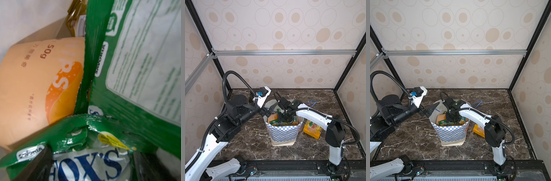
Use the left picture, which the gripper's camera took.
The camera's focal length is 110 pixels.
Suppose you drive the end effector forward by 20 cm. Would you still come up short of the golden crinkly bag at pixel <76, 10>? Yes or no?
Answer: no
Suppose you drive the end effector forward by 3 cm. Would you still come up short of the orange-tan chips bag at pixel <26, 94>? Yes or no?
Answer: no
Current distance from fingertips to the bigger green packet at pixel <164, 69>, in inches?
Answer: around 3.2 in
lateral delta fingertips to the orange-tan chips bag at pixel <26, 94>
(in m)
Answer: left: 0.051 m
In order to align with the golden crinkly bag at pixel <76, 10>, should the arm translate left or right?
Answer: left
